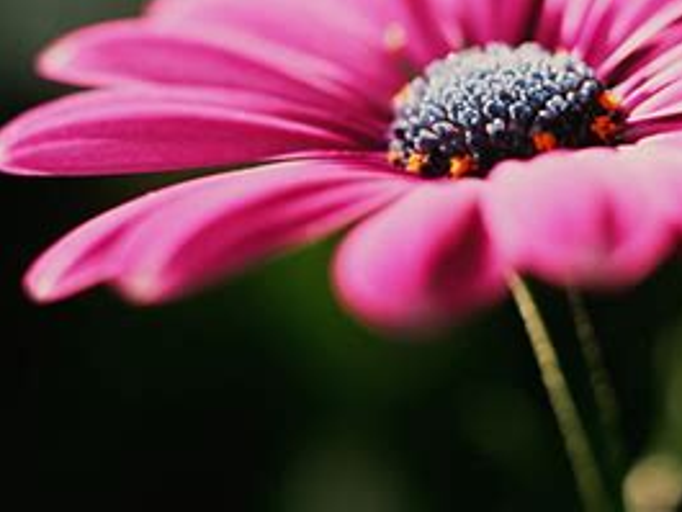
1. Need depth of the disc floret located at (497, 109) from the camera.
15.8 centimeters
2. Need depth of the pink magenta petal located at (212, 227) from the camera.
12.7 centimeters
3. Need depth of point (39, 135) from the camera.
14.8 centimeters
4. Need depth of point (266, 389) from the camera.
20.7 centimeters
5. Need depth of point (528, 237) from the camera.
12.1 centimeters
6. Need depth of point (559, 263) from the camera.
11.8 centimeters
